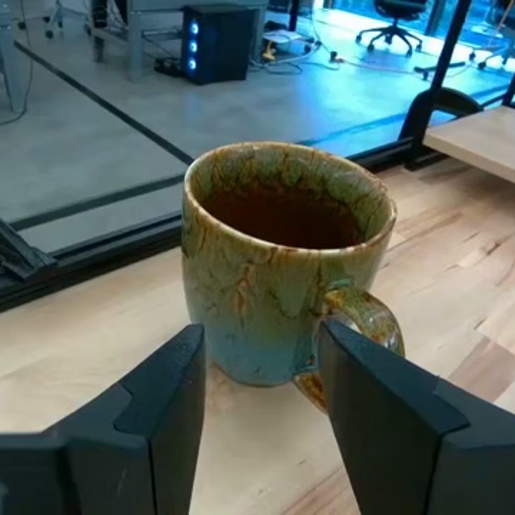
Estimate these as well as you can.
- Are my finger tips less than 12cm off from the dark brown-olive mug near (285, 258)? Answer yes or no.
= Yes
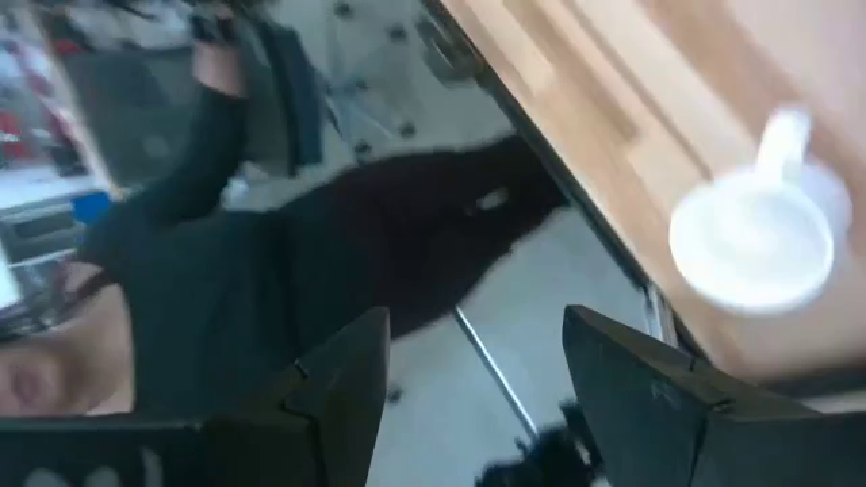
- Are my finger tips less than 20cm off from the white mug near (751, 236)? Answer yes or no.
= No
